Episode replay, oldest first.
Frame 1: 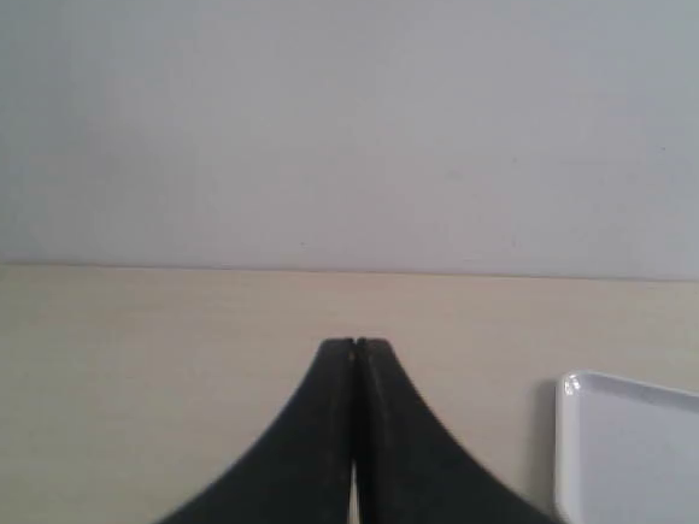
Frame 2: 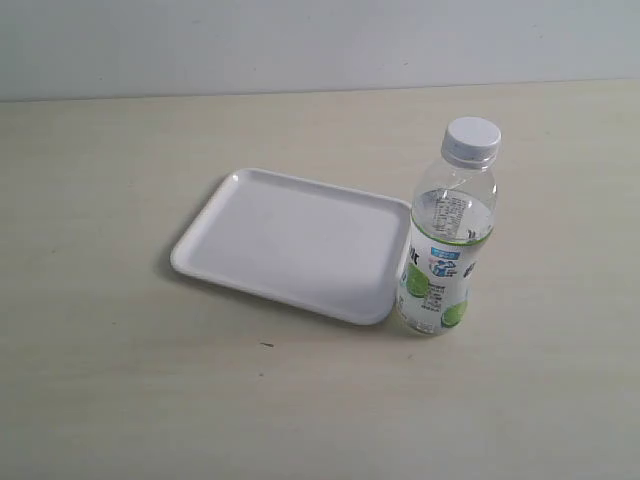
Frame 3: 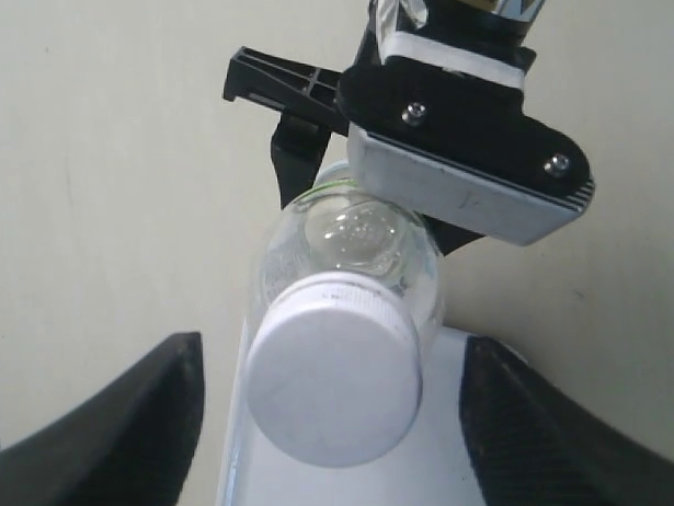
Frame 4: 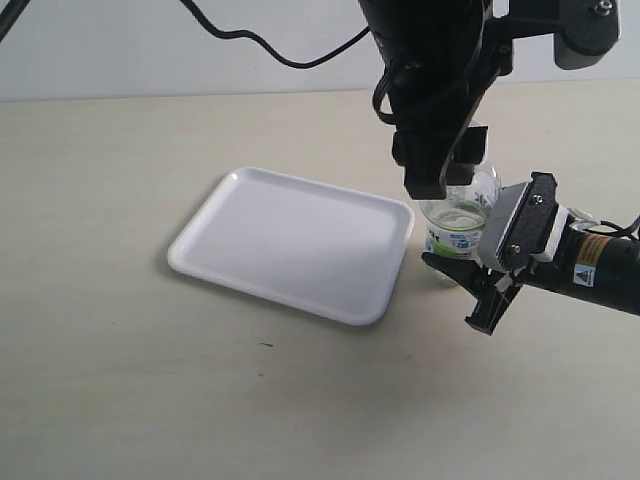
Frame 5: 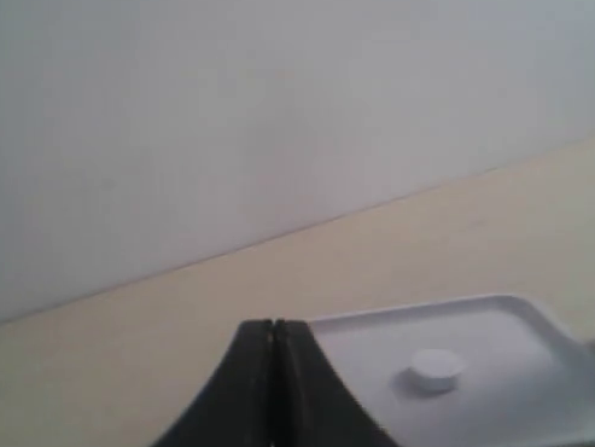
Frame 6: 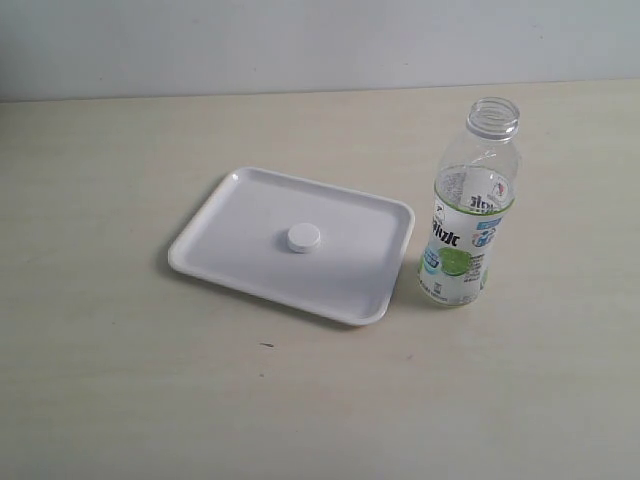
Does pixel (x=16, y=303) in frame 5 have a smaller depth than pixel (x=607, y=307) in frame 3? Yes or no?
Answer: no
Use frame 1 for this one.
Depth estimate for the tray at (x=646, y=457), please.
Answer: about 42.1 cm
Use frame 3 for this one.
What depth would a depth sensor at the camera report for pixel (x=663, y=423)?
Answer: about 29.1 cm
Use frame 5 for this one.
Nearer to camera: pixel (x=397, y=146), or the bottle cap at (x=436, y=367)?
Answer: the bottle cap at (x=436, y=367)
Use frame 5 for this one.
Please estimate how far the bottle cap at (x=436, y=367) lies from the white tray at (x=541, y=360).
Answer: about 7.6 cm
